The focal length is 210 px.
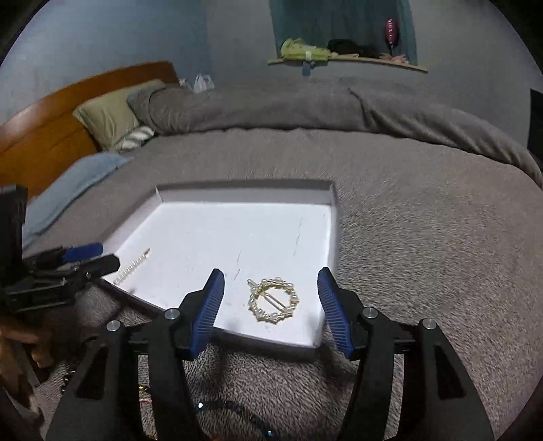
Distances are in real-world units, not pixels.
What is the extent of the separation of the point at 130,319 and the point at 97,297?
0.08m

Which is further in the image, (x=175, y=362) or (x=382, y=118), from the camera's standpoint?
(x=382, y=118)

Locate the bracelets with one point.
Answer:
[234, 405]

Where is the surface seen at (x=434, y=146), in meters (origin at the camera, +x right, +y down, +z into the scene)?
(0.430, -0.196, 0.388)

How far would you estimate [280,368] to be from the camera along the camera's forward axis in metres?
0.12

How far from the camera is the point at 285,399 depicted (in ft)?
0.32

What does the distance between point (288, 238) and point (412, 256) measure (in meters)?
0.13

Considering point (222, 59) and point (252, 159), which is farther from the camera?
point (222, 59)

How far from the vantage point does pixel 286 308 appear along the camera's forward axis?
15.7 centimetres

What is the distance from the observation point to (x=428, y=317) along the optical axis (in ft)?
0.38

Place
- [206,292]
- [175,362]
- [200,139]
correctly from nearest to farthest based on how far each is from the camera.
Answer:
[175,362] → [206,292] → [200,139]

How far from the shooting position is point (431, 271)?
15.0cm

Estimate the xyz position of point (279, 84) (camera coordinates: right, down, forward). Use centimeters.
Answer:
(5.6, -74.4, 95.0)

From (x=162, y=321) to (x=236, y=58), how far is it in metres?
2.46

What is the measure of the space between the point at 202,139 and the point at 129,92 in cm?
80.7

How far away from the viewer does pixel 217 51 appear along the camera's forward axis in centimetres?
169.0

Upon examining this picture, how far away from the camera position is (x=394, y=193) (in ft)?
0.85

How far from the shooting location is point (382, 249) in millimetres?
186
